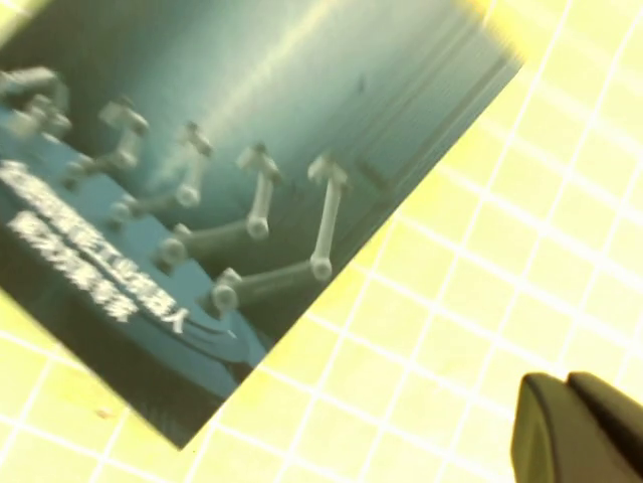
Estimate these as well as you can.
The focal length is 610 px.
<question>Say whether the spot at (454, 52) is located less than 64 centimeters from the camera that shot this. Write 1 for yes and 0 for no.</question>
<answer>1</answer>
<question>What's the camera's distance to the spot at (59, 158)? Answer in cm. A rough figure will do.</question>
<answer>33</answer>
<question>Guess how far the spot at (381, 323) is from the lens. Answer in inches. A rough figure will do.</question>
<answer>15</answer>
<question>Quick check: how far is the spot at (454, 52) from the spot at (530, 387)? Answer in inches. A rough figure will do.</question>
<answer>12</answer>
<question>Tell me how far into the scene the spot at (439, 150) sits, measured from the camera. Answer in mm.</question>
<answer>359</answer>
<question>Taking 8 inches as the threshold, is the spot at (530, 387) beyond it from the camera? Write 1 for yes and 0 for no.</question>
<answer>0</answer>
